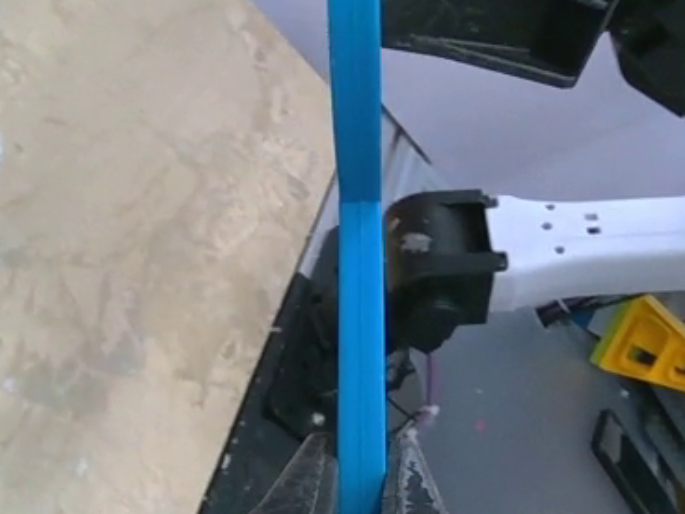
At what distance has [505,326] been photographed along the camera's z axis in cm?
80.0

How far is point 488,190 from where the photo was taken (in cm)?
83.9

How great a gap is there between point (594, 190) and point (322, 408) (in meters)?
0.420

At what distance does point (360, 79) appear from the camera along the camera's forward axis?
0.400 feet

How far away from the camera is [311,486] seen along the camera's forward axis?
11.1 cm

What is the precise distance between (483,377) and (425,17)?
22.52 inches

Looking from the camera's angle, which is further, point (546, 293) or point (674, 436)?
point (674, 436)

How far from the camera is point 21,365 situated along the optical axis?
41.5cm

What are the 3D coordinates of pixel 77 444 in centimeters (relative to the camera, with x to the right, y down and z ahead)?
(-13.5, 9.6, 41.5)

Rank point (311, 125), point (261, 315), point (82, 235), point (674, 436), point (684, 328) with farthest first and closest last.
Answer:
point (674, 436) > point (684, 328) > point (311, 125) > point (261, 315) > point (82, 235)

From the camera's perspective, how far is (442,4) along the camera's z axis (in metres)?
0.189

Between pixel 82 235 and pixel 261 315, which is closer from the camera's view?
pixel 82 235

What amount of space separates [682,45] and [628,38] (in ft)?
0.075

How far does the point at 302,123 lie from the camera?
0.709 meters

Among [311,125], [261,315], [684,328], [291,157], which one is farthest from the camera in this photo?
[684,328]

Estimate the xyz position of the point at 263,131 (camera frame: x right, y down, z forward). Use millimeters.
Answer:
(-61, -100, 659)

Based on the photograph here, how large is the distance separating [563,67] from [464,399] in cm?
49.6

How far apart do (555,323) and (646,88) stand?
1.826 ft

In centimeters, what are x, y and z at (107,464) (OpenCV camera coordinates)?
(-12.3, 10.9, 42.3)

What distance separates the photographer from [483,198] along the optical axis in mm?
514

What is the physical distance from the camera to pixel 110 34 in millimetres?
578

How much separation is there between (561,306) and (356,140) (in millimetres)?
768

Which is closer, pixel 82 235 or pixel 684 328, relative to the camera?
pixel 82 235
